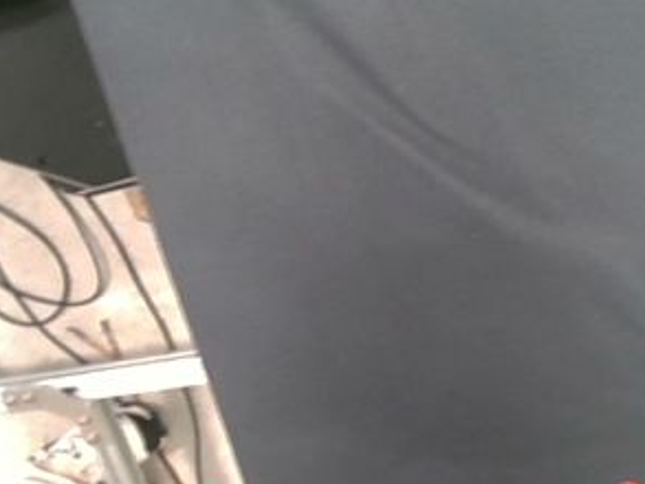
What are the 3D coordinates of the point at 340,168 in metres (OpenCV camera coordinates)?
(0.005, -0.019, 0.230)

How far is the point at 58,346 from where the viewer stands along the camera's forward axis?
1.359m

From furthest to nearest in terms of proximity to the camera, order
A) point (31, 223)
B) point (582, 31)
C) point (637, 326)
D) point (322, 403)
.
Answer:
point (31, 223) > point (322, 403) > point (637, 326) > point (582, 31)

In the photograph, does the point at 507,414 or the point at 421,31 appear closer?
the point at 421,31

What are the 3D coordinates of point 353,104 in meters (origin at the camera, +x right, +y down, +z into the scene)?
(0.008, -0.035, 0.224)

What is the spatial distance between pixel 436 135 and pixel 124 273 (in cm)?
112.6

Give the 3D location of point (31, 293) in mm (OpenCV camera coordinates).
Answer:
(-453, 82, 1337)

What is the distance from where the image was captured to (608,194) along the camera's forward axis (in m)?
0.216

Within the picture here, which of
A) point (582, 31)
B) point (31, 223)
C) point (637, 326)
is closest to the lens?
point (582, 31)

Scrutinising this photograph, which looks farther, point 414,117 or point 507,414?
point 507,414

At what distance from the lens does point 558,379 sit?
0.777ft

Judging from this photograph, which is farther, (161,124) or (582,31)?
(161,124)

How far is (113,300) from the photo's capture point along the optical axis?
1.313 m

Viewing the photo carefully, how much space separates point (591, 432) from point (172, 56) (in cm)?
15.7

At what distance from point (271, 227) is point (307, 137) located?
2.8 centimetres

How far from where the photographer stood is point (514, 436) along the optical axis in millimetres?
246

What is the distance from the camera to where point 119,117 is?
23.9 centimetres

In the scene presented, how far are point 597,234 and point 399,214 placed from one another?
52 millimetres

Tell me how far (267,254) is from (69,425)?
123.4cm

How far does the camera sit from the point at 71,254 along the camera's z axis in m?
1.301

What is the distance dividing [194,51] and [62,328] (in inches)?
47.02

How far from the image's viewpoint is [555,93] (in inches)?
8.31

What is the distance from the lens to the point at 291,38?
22.1cm
